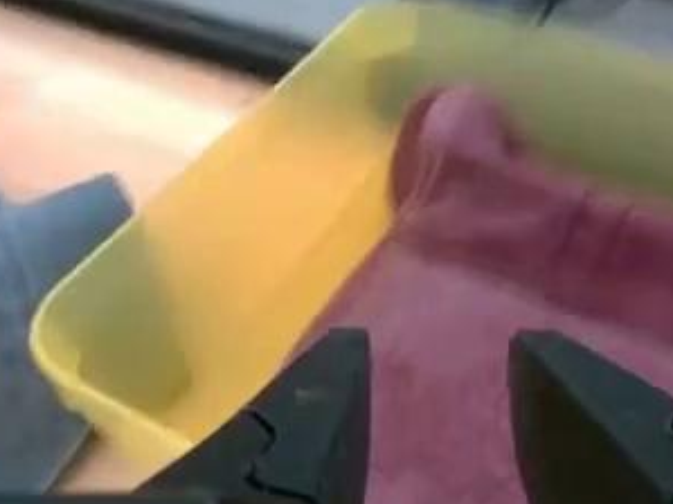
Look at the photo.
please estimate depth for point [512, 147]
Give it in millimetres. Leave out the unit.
258

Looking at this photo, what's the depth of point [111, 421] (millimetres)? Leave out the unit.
171

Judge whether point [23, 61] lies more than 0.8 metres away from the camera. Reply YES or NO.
NO

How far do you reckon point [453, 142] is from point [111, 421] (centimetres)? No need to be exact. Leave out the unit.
13

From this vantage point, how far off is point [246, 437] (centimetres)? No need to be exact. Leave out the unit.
7

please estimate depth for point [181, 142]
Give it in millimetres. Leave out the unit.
326

